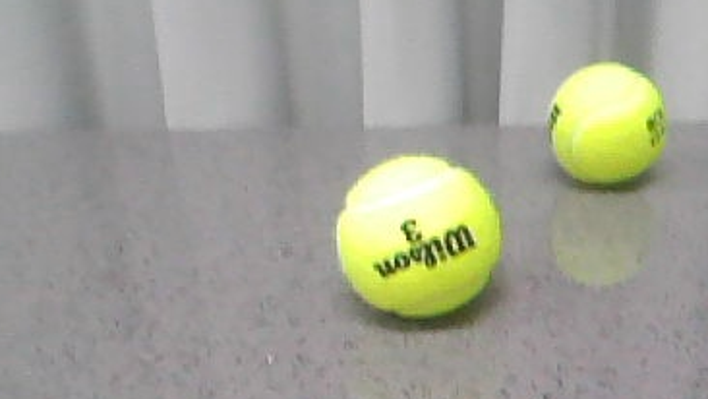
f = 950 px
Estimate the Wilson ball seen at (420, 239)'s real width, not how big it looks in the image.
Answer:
6.9 centimeters
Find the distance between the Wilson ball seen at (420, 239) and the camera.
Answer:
37.3 centimeters
